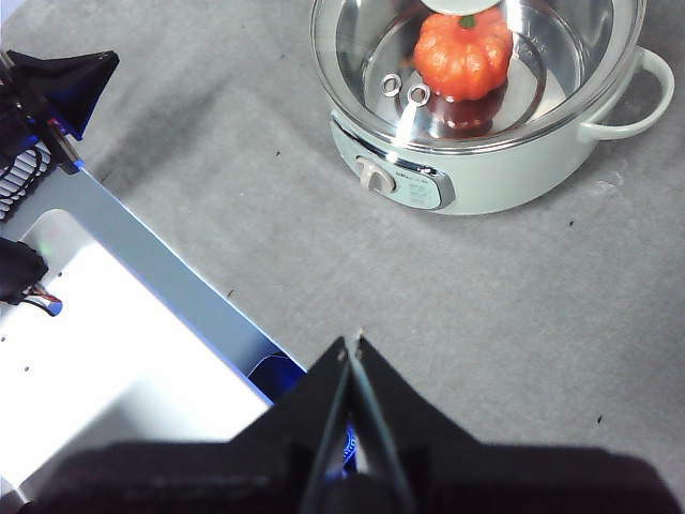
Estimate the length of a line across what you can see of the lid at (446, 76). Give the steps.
Actual size: about 21.3 cm
Edges: (321, 76), (619, 76)
Size in pixels = 619 - 321 = 298 px
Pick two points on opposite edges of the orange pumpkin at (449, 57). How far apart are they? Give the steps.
Actual size: about 7.9 cm
Edges: (414, 61), (512, 50)
Size in pixels = sqrt((512 - 414)^2 + (61 - 50)^2) = 99 px
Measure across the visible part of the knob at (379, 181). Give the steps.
Actual size: about 3.2 cm
Edges: (360, 168), (392, 191)
Size in pixels = sqrt((392 - 360)^2 + (191 - 168)^2) = 39 px
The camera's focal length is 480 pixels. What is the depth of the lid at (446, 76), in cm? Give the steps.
Depth = focal length * actual size / size in pixels = 480 * 21.3 / 298 = 34.3 cm
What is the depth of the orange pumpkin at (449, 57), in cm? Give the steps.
Depth = focal length * actual size / size in pixels = 480 * 7.9 / 99 = 38.3 cm
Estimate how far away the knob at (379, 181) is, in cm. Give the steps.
Depth = focal length * actual size / size in pixels = 480 * 3.2 / 39 = 39.4 cm
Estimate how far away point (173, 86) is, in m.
0.584
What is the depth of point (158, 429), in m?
0.453
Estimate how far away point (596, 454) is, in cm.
5.8
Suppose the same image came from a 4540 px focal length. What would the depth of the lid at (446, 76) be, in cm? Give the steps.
Depth = focal length * actual size / size in pixels = 4540 * 21.3 / 298 = 324.5 cm
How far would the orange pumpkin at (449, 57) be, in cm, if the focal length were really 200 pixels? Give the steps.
Depth = focal length * actual size / size in pixels = 200 * 7.9 / 99 = 16.0 cm
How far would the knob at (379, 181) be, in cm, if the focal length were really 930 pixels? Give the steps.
Depth = focal length * actual size / size in pixels = 930 * 3.2 / 39 = 76.3 cm
